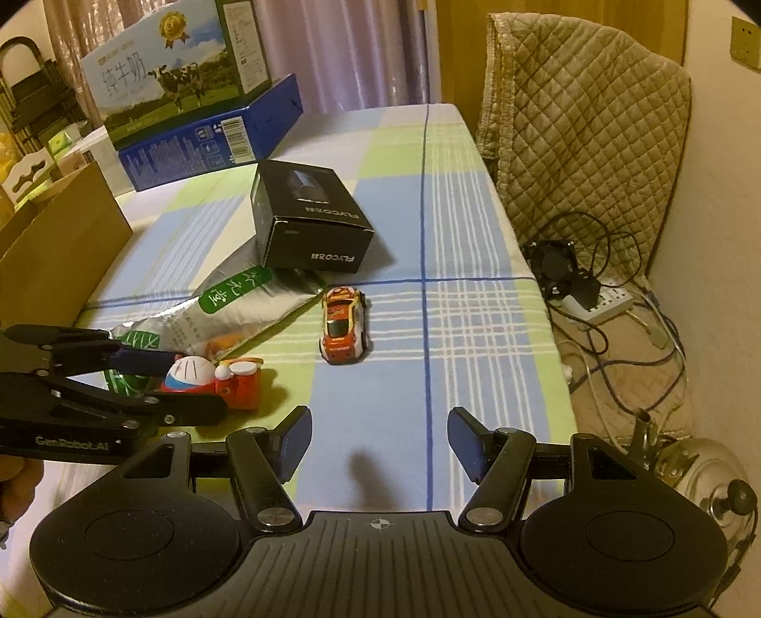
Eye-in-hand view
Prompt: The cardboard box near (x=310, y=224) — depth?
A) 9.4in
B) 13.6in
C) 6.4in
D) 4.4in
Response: A) 9.4in

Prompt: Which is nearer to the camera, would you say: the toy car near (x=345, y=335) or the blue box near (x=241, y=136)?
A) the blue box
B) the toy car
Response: B) the toy car

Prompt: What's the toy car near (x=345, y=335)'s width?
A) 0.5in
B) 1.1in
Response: B) 1.1in

